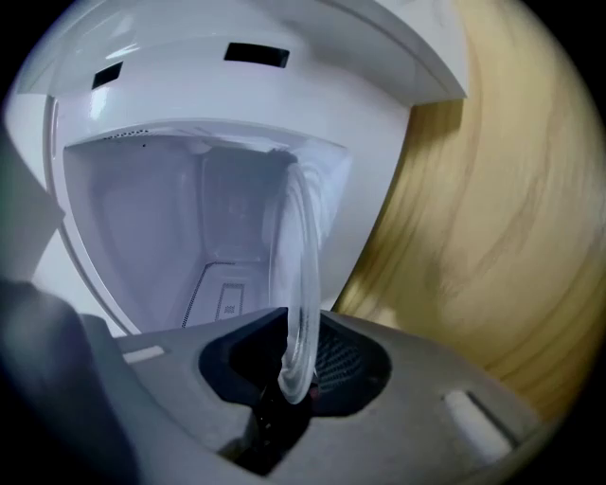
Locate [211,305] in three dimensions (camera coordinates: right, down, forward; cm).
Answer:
(-20.1, 14.2, 27.5)

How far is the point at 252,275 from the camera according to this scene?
35.9 centimetres

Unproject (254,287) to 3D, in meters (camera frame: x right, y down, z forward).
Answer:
(-0.117, 0.113, 0.337)

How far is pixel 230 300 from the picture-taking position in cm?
30.1

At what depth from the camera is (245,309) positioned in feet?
0.964

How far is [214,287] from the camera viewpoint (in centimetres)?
30.9

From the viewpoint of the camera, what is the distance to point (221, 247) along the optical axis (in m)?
0.343

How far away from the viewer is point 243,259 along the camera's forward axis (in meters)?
0.374

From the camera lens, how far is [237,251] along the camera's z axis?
35.9 cm

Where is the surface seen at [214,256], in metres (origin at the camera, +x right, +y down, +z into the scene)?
(-0.230, 0.038, 0.344)

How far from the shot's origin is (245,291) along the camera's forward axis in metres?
0.327

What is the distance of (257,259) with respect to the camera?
38.4 cm
